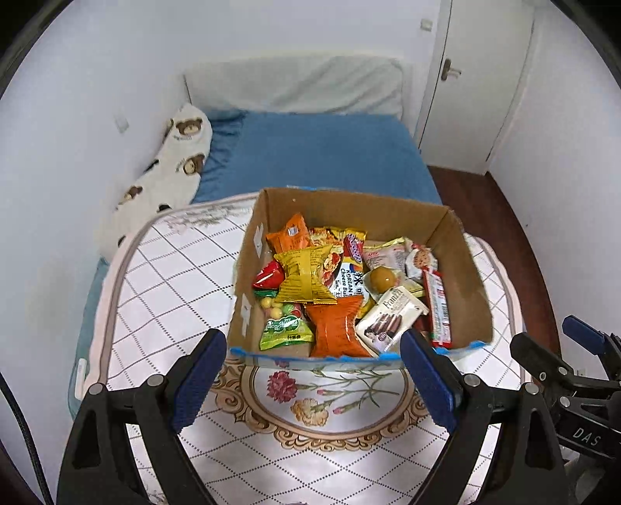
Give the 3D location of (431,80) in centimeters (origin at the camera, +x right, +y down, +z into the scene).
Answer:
(83.7, -128.6, 118.5)

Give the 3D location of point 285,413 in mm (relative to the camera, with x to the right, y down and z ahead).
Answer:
(-40, 220, 299)

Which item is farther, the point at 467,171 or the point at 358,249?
the point at 467,171

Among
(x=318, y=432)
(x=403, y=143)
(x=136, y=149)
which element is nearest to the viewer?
(x=318, y=432)

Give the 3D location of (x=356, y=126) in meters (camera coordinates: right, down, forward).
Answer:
(0.282, -0.871, 1.355)

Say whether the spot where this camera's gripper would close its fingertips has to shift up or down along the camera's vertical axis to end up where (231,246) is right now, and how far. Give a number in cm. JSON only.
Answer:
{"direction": "up", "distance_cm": 6.4}

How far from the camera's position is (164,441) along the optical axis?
4.3cm

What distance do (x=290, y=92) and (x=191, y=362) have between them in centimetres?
173.6

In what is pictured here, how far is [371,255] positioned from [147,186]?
1142 mm

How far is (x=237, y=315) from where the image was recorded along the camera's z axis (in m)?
0.28

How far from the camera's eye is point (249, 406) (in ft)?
0.96

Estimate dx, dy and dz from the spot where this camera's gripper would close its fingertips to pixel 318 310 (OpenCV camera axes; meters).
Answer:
(0.008, 0.033, 0.205)

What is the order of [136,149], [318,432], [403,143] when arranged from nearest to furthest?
[318,432]
[136,149]
[403,143]

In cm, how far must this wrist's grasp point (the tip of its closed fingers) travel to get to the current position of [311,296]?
20.1

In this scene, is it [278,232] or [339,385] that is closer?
[339,385]

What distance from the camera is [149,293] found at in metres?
0.35

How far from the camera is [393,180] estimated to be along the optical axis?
3.557 feet

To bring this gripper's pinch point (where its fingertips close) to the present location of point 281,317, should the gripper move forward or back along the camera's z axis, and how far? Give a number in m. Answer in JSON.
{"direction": "forward", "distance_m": 0.199}

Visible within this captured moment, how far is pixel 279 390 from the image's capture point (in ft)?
1.01

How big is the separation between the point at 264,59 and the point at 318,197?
145.8cm

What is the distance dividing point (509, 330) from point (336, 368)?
1.265 ft

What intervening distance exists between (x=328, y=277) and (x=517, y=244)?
1.85 metres

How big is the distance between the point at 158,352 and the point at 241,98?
1.68m

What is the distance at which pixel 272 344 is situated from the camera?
320 mm

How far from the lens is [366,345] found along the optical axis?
0.32m

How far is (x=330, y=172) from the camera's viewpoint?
1.11 m

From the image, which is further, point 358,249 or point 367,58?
point 367,58
